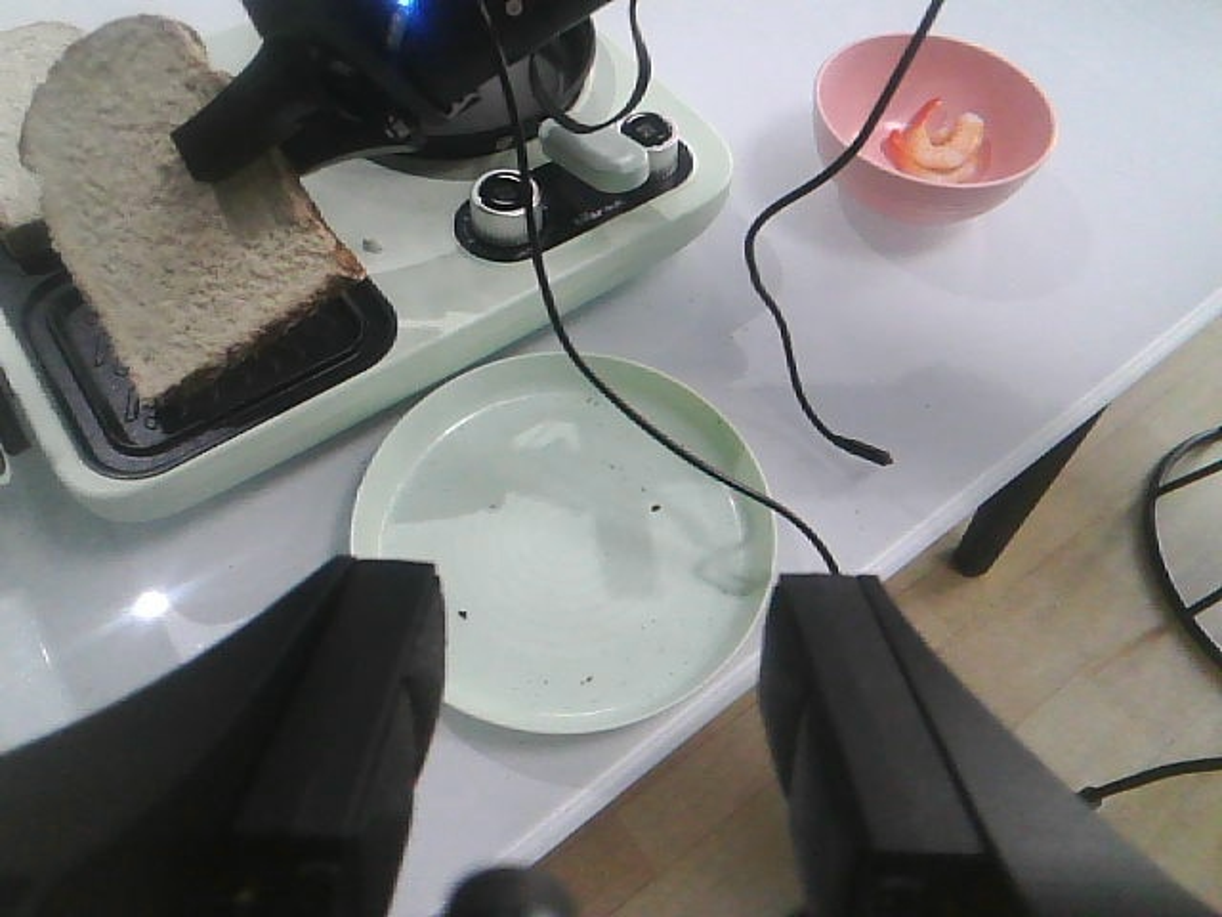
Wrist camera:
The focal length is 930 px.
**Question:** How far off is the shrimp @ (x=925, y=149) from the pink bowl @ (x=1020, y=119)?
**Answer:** Straight line: 5.4 cm.

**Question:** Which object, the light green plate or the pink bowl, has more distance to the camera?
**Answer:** The pink bowl, it's more distant.

